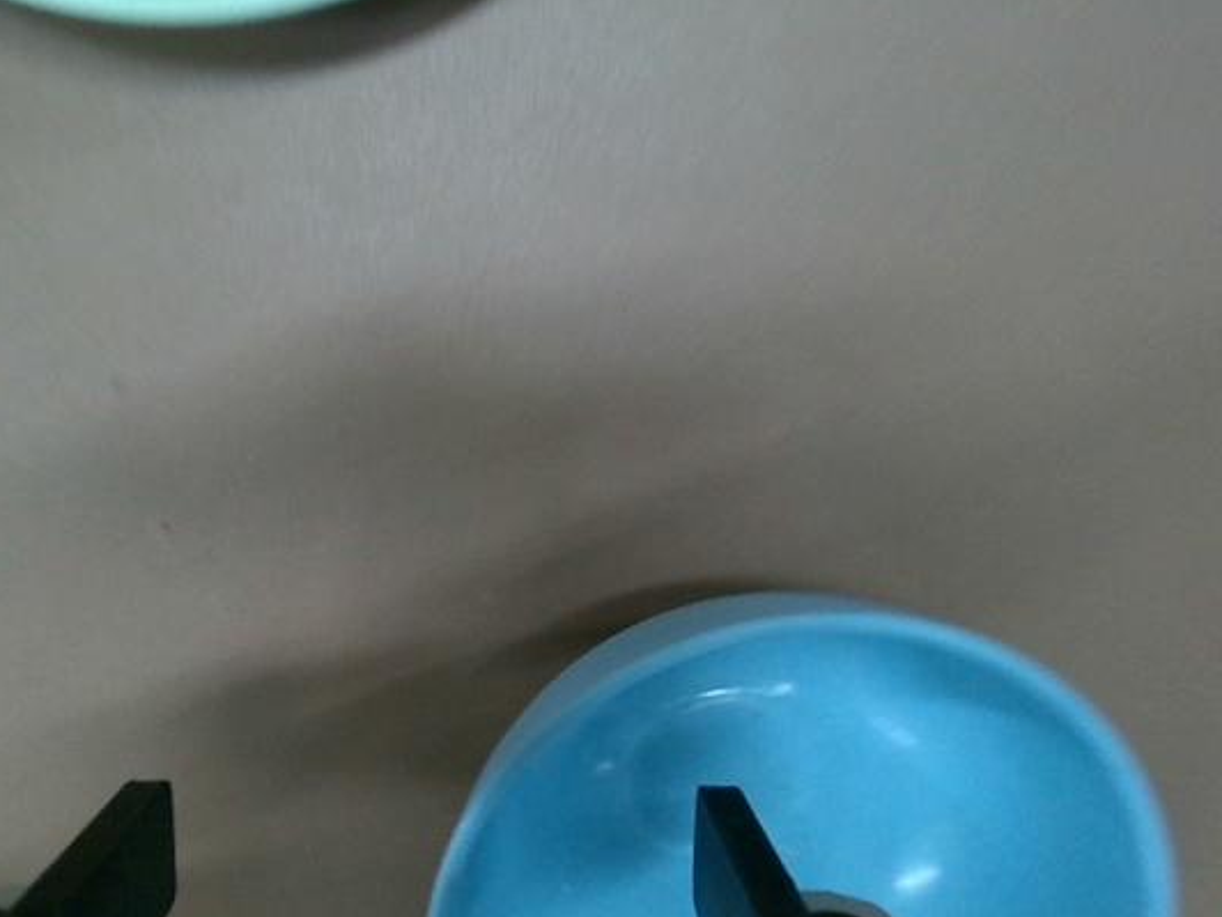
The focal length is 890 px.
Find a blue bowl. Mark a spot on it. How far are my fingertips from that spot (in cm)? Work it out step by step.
Where the fingertips would meet: at (438, 806), depth: about 16.4 cm
Blue bowl: at (929, 780), depth: about 19.3 cm
Forward = object depth - fingertip depth = 19.3 - 16.4 = 2.9 cm
Right of the fingertips: about 10.6 cm
Down from the fingertips: about 0.6 cm
Distance = sqrt(forward^2 + right^2 + down^2) = sqrt(2.9^2 + 10.6^2 + 0.6^2) = 11.0 cm
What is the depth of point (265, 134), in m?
0.18
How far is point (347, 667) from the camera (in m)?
0.20
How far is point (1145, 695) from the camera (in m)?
0.21
